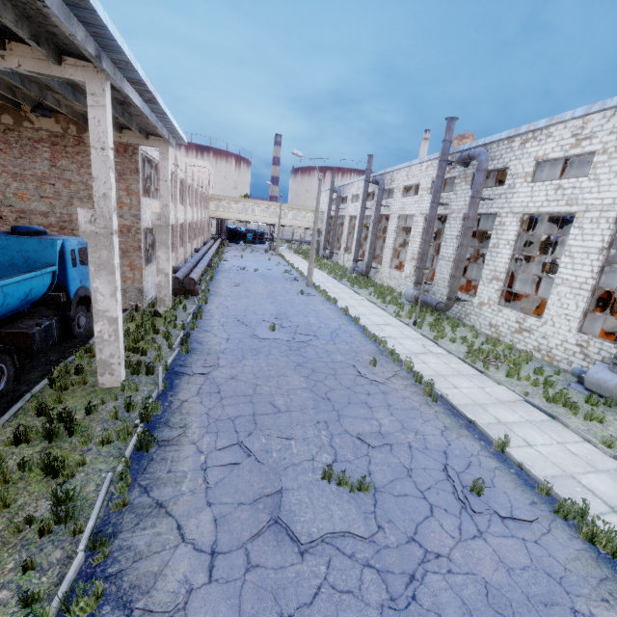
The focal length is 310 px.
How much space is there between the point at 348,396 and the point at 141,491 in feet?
19.6

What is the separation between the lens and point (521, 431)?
8961 mm

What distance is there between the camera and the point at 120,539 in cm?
488

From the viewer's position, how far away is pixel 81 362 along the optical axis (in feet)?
32.8

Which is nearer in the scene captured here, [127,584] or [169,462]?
[127,584]

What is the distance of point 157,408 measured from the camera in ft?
26.1

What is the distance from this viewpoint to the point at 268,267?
1351 inches

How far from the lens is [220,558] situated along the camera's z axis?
15.6 feet

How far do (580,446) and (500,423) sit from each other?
1958 mm

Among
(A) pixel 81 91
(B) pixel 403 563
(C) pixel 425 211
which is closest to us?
(B) pixel 403 563

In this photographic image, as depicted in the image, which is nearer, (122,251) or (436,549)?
(436,549)

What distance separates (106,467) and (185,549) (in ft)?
8.51

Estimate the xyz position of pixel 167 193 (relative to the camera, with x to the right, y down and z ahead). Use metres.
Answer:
(-6.39, -5.21, 13.95)

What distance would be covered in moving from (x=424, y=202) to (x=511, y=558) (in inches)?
961

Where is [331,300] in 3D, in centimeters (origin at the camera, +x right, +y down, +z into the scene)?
(158, -57, 2156)

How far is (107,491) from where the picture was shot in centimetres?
563

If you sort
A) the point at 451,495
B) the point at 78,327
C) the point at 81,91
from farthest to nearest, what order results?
the point at 78,327, the point at 81,91, the point at 451,495

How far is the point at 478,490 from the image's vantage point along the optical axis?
6492 mm

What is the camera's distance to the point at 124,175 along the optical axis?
1405cm

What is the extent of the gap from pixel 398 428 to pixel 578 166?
25.8 meters

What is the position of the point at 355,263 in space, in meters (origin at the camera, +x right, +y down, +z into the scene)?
(5.49, -5.27, 36.25)

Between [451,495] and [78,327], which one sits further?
[78,327]

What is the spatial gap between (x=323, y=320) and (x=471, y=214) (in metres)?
11.0
